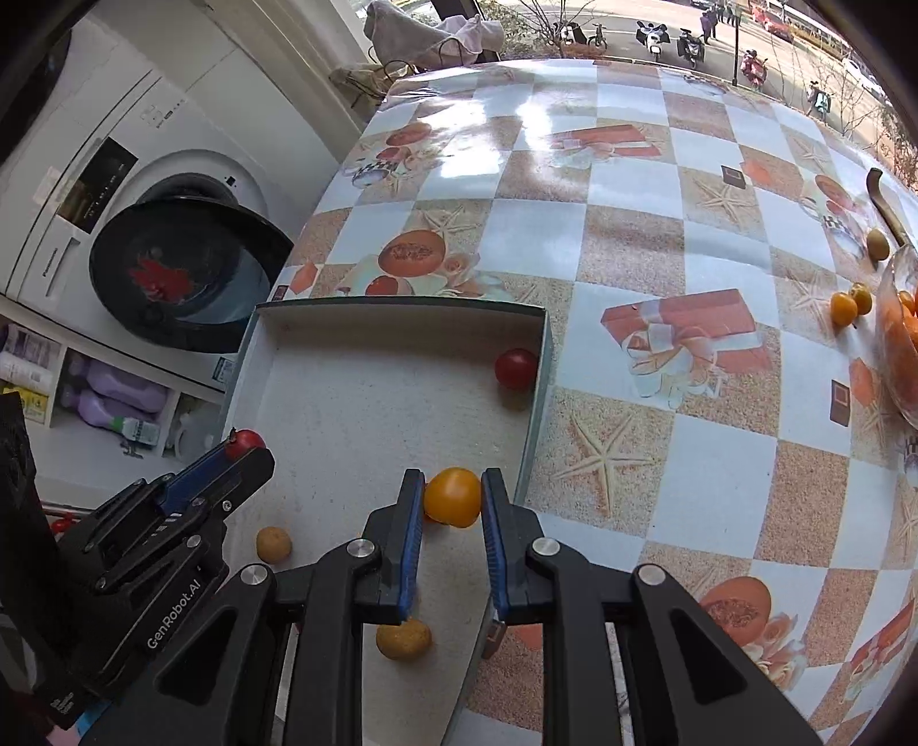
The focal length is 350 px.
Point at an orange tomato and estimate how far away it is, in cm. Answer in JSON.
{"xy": [453, 497], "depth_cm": 11.5}
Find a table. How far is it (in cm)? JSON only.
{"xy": [688, 230], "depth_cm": 16.8}
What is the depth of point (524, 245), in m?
0.205
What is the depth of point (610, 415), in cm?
16.2
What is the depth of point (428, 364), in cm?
20.1
